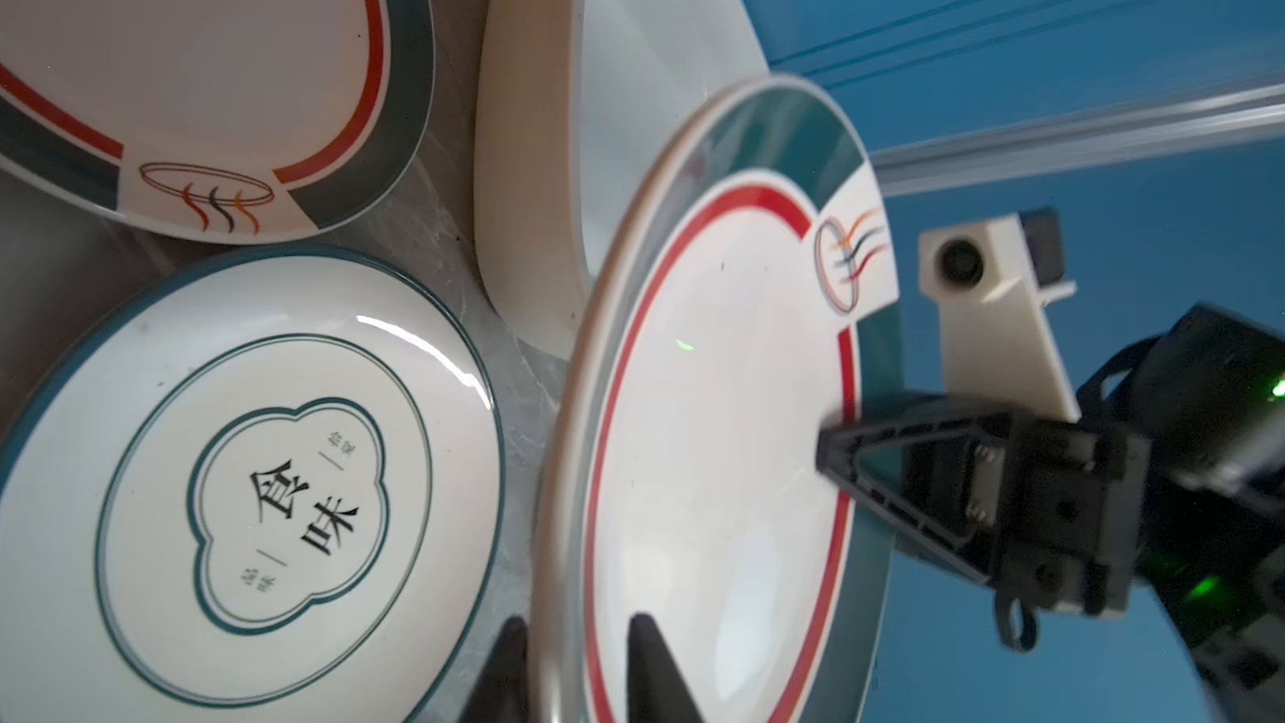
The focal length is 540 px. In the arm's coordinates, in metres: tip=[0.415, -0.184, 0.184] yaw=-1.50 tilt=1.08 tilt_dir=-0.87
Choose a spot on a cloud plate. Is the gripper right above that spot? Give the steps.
Cloud plate: pixel (228, 491)
Where the gripper would land: (159, 524)
Error right in the picture ≈ 0.022 m
Error up in the picture ≈ 0.007 m
Picture right, in the arm's axes = (cos(yaw), sin(yaw)) = (cos(-1.50), sin(-1.50)) = (0.071, -0.997)
Picture up, in the arm's axes = (-sin(yaw), cos(yaw)) = (0.997, 0.071)
Move = error right × picture right + error up × picture up = 0.022 × (0.071, -0.997) + 0.007 × (0.997, 0.071) = (0.009, -0.021) m
New position = tip + move = (0.415, -0.184) + (0.009, -0.021) = (0.424, -0.205) m
Distance to move = √(0.009² + (-0.021)²) = 0.023 m
Lined up (within 0.02 m)? 0.023 ≥ 0.02, so no
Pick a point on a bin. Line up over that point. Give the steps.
Bin: pixel (536, 118)
Where the gripper would land: (159, 524)
Error right in the picture ≈ 0.118 m
Error up in the picture ≈ 0.164 m
Picture right, in the arm's axes = (cos(yaw), sin(yaw)) = (cos(-1.50), sin(-1.50)) = (0.071, -0.997)
Picture up, in the arm's axes = (-sin(yaw), cos(yaw)) = (0.997, 0.071)
Move = error right × picture right + error up × picture up = 0.118 × (0.071, -0.997) + 0.164 × (0.997, 0.071) = (0.172, -0.106) m
New position = tip + move = (0.415, -0.184) + (0.172, -0.106) = (0.587, -0.290) m
Distance to move = √(0.172² + (-0.106)²) = 0.202 m
Lined up before moving (within 0.02 m)? 0.202 ≥ 0.02, so no
